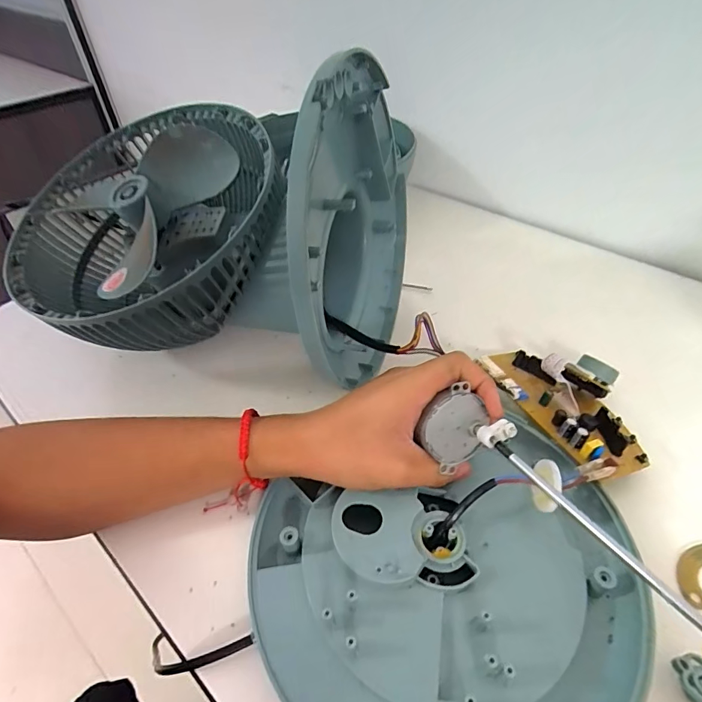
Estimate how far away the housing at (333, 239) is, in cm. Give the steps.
Opposite edges: (369, 51), (277, 332)
Actual size ≈ 26.3 cm
Size in the image = √((369 − 277)² + (332 − 51)²) = 296 px
Focal length ≈ 430 px
Depth = focal length × actual size / size in the image = 430 × 26.3 / 296 = 38.2 cm
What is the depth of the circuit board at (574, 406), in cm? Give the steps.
Opposite edges: (522, 350), (646, 467)
Actual size ≈ 14.1 cm
Size in the image = √((646 − 522)² + (467 − 350)²) = 170 px
Depth = focal length × actual size / size in the image = 430 × 14.1 / 170 = 35.7 cm
